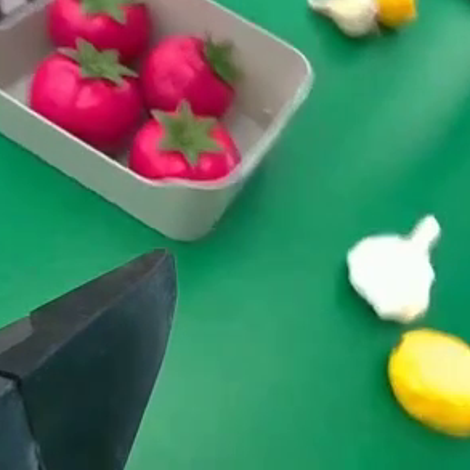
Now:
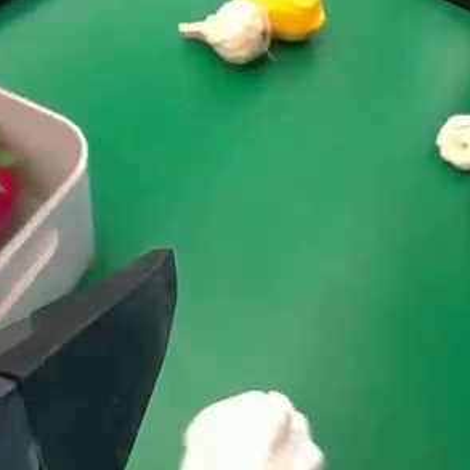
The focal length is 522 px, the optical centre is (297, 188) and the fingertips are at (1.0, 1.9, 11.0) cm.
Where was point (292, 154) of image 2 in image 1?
[391, 104]
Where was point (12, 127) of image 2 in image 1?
[245, 48]
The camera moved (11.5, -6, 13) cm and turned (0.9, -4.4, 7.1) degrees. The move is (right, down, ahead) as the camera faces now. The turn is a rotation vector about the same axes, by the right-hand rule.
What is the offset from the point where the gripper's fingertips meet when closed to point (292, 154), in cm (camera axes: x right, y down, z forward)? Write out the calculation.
In image 1: (391, 104)
Lens distortion: small
Corrected for the turn = (391, 104) rotated by (-0.9, 4.4, -7.1) degrees = (422, 97)
Disparity in x = 422 - 292 = 130 px
Pixels from centre = 422 - 297 = 125 px
Depth = (focal length * move right - pixels from centre * move ahead) / disparity = (522 * 11.5 - 125 * 13) / 130 = (6003 - 1625) / 130 = 4378 / 130 = 33.7 cm
Right of the camera = (x - centre x) * depth / focal length = (292 - 297) * 33.7 / 522 = -0.3 cm
Down from the camera = (y - centre y) * depth / focal length = (154 - 188) * 33.7 / 522 = -2.2 cm
From the fingertips = (right, down, depth) - fingertips = (-0.3, -2.2, 33.7) - (1.0, 1.9, 11.0) = (-1.3, -4.1, 22.7) cm
Would the fingertips close on that exact spot? no
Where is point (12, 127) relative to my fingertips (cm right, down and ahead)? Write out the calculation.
In image 1: (245, 48)
Lens distortion: small
Corrected for the turn = (245, 48) rotated by (-0.9, 4.4, -7.1) degrees = (269, 62)
Disparity in x = 269 - 12 = 257 px
Pixels from centre = 269 - 297 = -28 px
Depth = (focal length * move right - pixels from centre * move ahead) / disparity = (522 * 11.5 - (-28) * 13) / 257 = (6003 - (-364)) / 257 = 6367 / 257 = 24.8 cm
Right of the camera: about -13.8 cm
Down from the camera: about -2.9 cm
From the fingertips = (right, down, depth) - fingertips = (-13.8, -2.9, 24.8) - (1.0, 1.9, 11.0) = (-14.8, -4.8, 13.8) cm
Would the fingertips close on that exact spot? no
